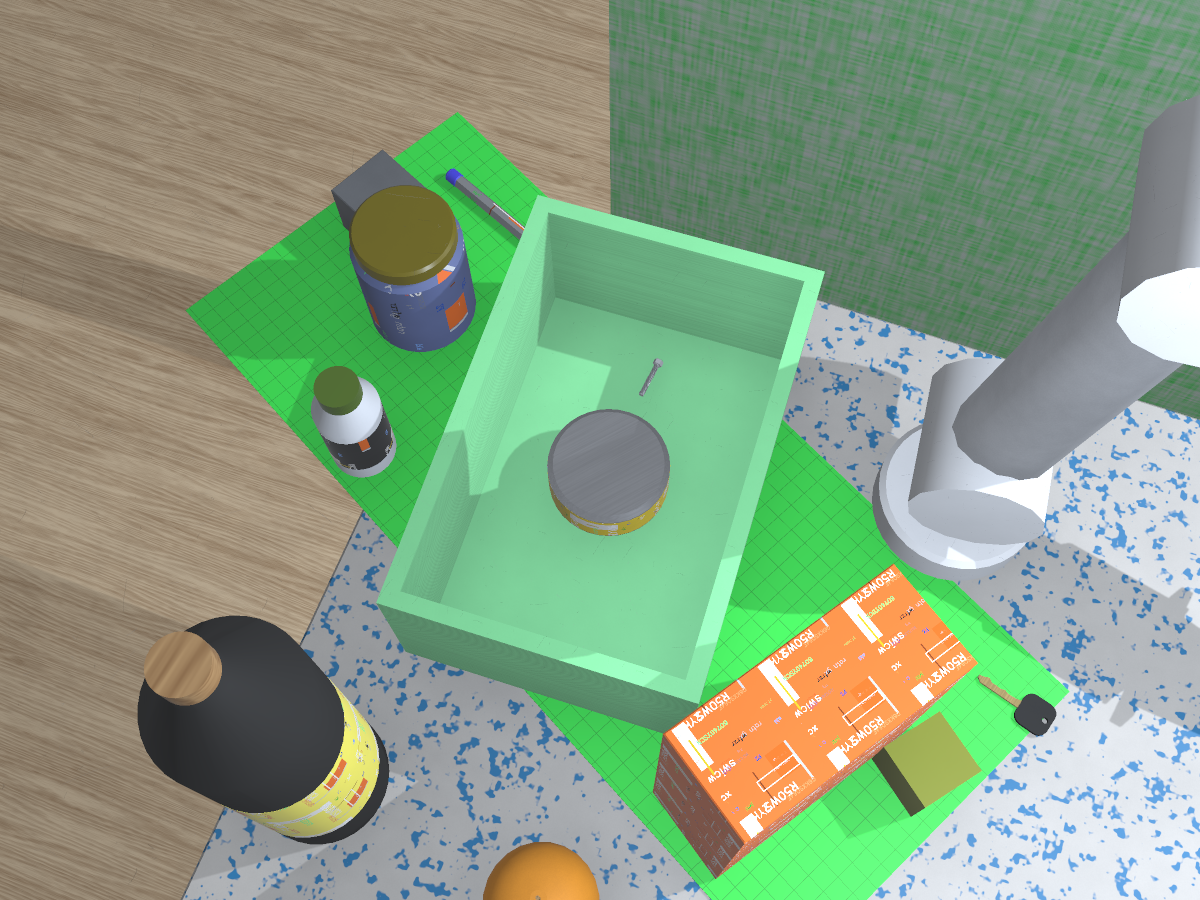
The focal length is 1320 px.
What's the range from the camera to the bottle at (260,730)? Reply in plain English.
Along the camera's viewing axis, the bottle at (260,730) is 62.7 centimeters out.

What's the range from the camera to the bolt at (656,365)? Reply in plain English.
Along the camera's viewing axis, the bolt at (656,365) is 97.3 centimeters out.

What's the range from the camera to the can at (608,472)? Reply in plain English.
Along the camera's viewing axis, the can at (608,472) is 90.9 centimeters out.

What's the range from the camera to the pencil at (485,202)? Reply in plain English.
Along the camera's viewing axis, the pencil at (485,202) is 102.6 centimeters out.

